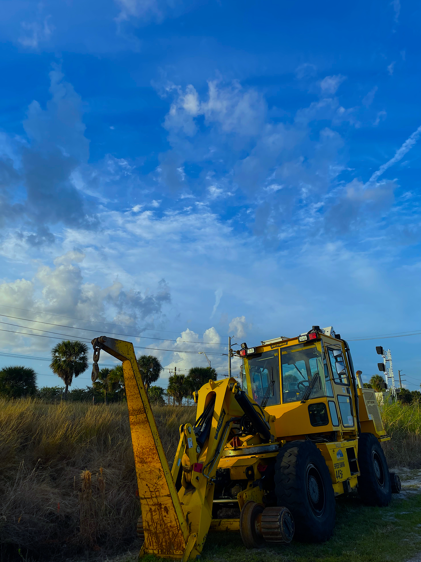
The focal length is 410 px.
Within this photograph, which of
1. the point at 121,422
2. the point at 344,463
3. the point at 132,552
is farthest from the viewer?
the point at 121,422

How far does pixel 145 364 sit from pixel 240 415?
3195 cm

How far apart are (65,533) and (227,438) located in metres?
2.89

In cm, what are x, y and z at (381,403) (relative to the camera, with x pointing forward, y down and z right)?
(1874, 568, 787)

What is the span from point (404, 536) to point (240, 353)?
13.2 ft

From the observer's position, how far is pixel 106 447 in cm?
896

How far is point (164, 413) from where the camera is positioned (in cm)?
1363

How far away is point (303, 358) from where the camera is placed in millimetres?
7759

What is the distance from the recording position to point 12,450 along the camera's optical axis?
711cm

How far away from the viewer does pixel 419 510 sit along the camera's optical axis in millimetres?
7793

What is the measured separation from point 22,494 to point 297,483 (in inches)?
157

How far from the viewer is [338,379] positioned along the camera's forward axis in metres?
7.87

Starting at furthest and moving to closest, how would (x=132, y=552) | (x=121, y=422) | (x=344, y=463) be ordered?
(x=121, y=422) → (x=344, y=463) → (x=132, y=552)

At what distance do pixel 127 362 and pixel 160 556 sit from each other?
221 centimetres

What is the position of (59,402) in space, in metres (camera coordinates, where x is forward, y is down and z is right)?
(13.09, 3.90, -4.82)

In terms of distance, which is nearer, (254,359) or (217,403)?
(217,403)

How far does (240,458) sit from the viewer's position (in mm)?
5882

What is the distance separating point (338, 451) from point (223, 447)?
267 centimetres

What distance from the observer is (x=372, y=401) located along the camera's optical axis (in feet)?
32.7

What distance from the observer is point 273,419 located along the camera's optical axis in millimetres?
6789

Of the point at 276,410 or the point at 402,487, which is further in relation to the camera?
the point at 402,487

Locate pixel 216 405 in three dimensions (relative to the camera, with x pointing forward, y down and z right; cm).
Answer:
(571, 175, 8)

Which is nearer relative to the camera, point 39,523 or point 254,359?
point 39,523
